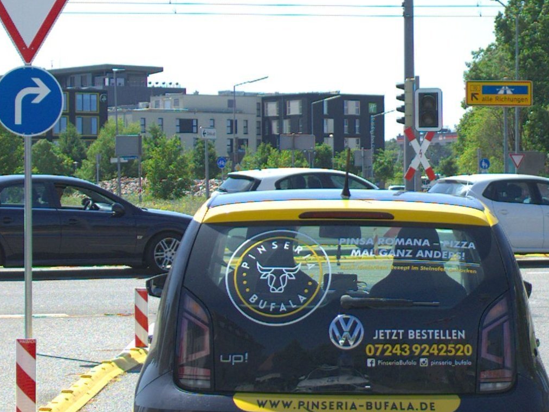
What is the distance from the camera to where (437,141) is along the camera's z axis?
43179mm

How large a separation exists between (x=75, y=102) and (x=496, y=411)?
10230 mm

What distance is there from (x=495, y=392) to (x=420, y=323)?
357mm

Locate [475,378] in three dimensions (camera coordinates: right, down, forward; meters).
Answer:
(0.71, 0.61, 6.54)

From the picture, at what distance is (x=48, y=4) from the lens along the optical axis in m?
16.1

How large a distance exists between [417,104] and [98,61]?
90.3 ft

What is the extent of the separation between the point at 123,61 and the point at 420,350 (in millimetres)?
9905

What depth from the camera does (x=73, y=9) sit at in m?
16.3

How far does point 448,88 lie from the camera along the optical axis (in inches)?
1692

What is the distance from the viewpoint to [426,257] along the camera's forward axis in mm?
6639

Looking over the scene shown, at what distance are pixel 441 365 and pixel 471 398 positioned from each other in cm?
18

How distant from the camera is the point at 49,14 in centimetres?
1622

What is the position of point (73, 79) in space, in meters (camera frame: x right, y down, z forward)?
(-1.75, -1.09, 16.18)

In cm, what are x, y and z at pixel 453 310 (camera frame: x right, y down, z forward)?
(64, 37, 658)

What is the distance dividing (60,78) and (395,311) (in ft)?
31.2

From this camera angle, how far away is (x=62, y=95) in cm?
1623

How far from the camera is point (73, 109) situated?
1615cm

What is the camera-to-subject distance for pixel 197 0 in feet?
53.3
